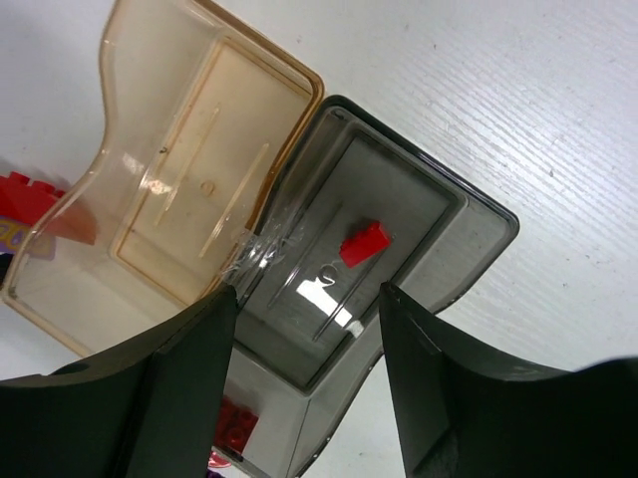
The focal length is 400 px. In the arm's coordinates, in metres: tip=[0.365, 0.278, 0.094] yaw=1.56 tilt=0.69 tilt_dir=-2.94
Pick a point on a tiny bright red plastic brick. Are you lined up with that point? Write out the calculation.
Tiny bright red plastic brick: at (371, 241)
Spot straight below the gripper: (332, 254)
Offset right in the image ≈ 0.021 m
Offset up in the image ≈ 0.011 m
Image right, in the arm's axes = (cos(yaw), sin(yaw)) = (cos(1.56), sin(1.56)) = (0.011, 1.000)
Image up, in the arm's axes = (-sin(yaw), cos(yaw)) = (-1.000, 0.011)
Move = offset right · image right + offset up · image up = 0.021 · (0.011, 1.000) + 0.011 · (-1.000, 0.011) = (-0.011, 0.021) m
Target = tip + move = (0.365, 0.278) + (-0.011, 0.021) = (0.354, 0.299) m
Distance to move = √((-0.011)² + 0.021²) = 0.024 m
Lined up (within 0.02 m)? 0.024 ≥ 0.02, so no
